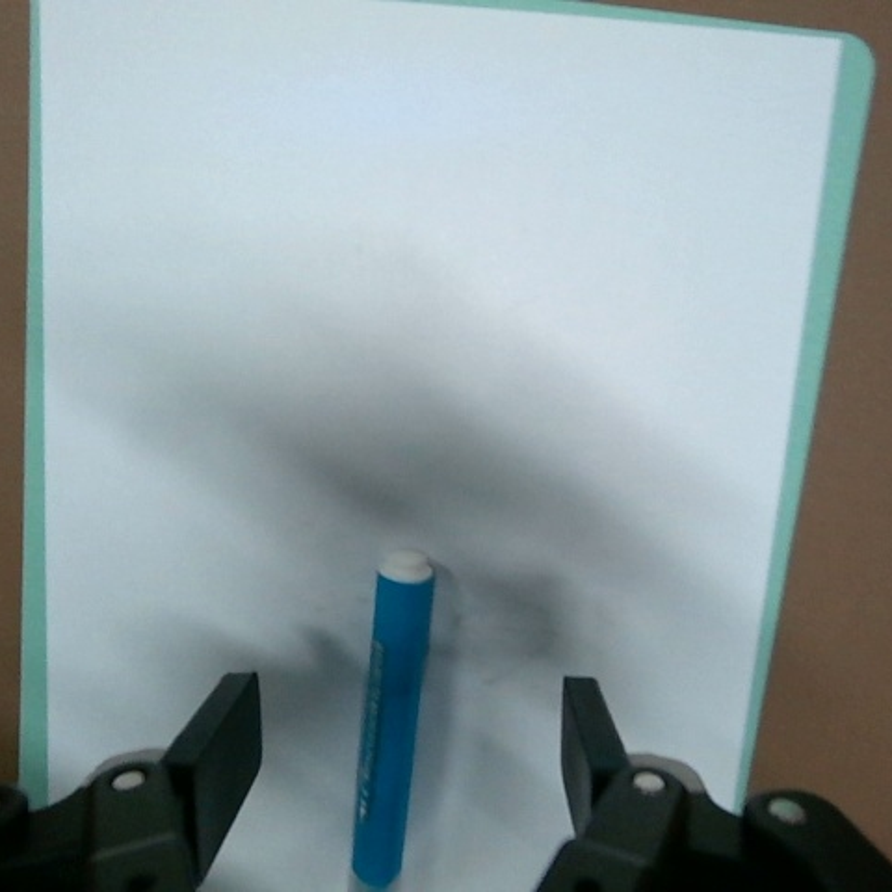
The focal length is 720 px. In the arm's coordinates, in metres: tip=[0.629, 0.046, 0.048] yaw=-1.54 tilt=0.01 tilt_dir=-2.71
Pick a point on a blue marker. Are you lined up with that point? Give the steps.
Blue marker: at (407, 577)
Going straight down, the gripper lands at: (422, 648)
Error right in the picture ≈ -0.004 m
Error up in the picture ≈ 0.020 m
Picture right, in the arm's axes = (cos(yaw), sin(yaw)) = (cos(-1.54), sin(-1.54)) = (0.031, -1.000)
Picture up, in the arm's axes = (-sin(yaw), cos(yaw)) = (1.000, 0.031)
Move = error right · picture right + error up · picture up = -0.004 · (0.031, -1.000) + 0.020 · (1.000, 0.031) = (0.020, 0.005) m
New position = tip + move = (0.629, 0.046) + (0.020, 0.005) = (0.649, 0.051) m
Distance to move = √(0.020² + 0.005²) = 0.021 m
Lined up (within 0.02 m)? 0.021 ≥ 0.02, so no
